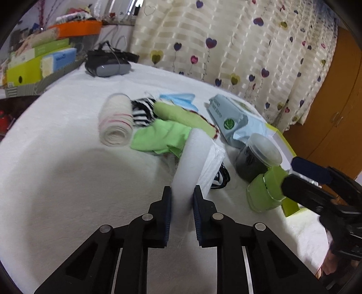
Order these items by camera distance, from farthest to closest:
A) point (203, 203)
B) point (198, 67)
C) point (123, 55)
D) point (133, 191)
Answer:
point (198, 67) → point (123, 55) → point (133, 191) → point (203, 203)

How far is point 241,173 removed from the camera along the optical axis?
21.0cm

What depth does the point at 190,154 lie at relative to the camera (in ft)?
0.399

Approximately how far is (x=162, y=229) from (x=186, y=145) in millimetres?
79

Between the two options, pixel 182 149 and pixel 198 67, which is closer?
pixel 182 149

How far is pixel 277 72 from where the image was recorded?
0.648 m

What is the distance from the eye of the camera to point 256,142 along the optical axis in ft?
0.623

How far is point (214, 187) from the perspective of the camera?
173 mm

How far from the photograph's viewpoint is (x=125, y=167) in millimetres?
155

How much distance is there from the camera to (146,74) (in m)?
0.406

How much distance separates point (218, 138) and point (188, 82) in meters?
0.314

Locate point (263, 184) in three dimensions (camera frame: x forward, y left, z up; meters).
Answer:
(0.160, -0.111, -0.041)

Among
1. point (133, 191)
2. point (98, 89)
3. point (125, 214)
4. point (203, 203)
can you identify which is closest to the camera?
point (203, 203)

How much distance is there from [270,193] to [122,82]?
0.398 meters

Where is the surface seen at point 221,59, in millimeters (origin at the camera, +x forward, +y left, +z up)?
(580, -210, 482)

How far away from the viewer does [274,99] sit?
0.795 metres

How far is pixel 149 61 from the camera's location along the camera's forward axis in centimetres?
54.1

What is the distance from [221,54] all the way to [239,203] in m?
0.707

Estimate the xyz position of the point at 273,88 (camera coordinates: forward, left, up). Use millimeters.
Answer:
(732, -641, 452)

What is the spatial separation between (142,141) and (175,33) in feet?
1.991

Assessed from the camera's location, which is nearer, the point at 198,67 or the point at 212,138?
the point at 212,138

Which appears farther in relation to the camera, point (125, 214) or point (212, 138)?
point (212, 138)
